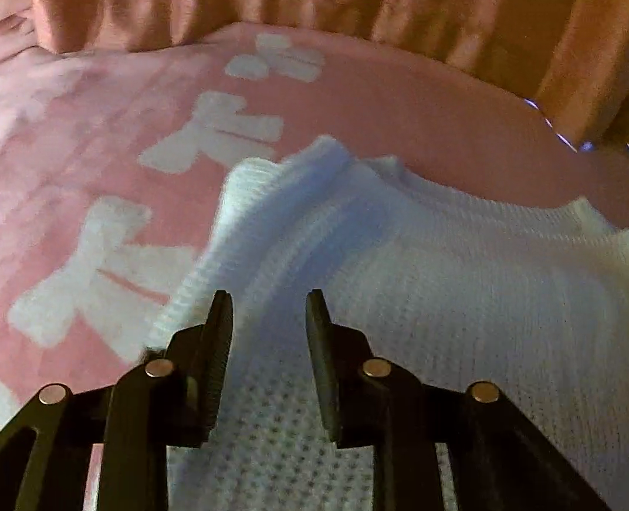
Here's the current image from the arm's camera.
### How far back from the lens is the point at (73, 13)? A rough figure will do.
0.26 meters

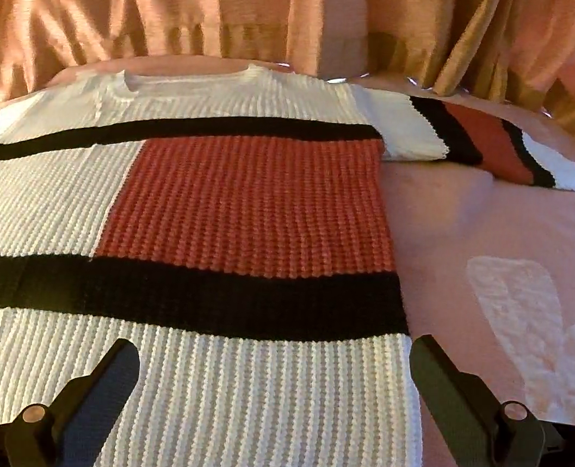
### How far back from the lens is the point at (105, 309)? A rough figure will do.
0.20 meters

